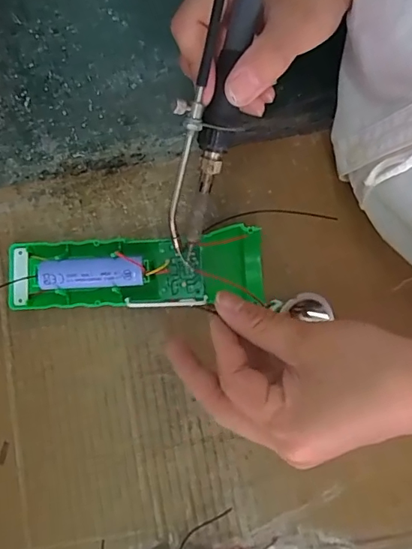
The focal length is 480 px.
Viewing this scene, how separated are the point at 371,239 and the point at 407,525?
0.172m

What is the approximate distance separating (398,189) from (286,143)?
0.295ft

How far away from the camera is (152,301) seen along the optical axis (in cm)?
29.6

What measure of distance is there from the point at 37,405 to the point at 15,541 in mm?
80

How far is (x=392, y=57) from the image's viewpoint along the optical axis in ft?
0.791

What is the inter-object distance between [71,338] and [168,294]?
73 millimetres

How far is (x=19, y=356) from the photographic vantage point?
12.35 inches

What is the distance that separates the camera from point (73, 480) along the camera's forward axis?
12.54 inches

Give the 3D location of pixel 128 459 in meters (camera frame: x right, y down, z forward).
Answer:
(-0.052, 0.112, 0.321)

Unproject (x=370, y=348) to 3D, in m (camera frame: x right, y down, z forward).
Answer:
(0.075, 0.031, 0.242)

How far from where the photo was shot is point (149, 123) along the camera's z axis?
325 mm

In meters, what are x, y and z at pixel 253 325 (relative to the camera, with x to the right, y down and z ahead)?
(0.023, 0.023, 0.265)

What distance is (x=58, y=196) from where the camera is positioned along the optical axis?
1.029 feet

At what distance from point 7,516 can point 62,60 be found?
0.989 ft

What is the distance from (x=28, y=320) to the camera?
12.34 inches

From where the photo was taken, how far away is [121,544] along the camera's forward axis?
320 mm

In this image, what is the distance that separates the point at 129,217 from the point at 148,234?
0.017 meters

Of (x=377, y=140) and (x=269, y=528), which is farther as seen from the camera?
(x=269, y=528)

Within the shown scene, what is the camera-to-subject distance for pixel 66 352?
1.036 feet
